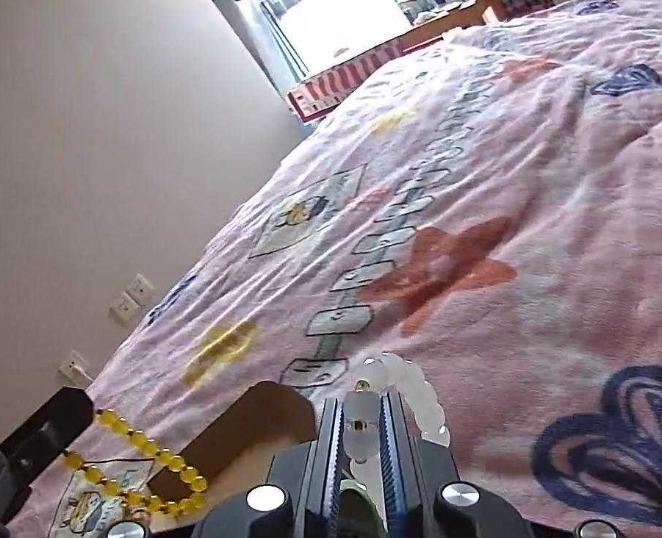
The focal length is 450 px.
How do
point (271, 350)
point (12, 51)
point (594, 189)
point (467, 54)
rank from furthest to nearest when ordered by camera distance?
point (12, 51) → point (467, 54) → point (271, 350) → point (594, 189)

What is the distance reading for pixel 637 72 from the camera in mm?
525

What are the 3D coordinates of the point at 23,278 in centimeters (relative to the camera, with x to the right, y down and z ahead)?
(-105.8, 1.8, 129.4)

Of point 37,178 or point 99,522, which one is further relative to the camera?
point 37,178

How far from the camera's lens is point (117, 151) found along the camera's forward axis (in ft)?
5.119

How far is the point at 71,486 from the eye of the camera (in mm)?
504

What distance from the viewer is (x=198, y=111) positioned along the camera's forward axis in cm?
182.0

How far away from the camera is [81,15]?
141.7 centimetres

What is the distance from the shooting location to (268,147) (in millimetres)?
2089

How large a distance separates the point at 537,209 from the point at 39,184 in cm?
156.3

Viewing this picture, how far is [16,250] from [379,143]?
127.2cm

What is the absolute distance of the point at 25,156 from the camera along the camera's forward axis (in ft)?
4.275

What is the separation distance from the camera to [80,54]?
1.429 meters

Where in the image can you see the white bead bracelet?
(409, 392)

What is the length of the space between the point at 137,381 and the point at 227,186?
140.3cm

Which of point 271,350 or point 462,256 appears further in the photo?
point 271,350

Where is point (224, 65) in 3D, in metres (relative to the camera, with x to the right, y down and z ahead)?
(-0.502, -0.947, 1.917)
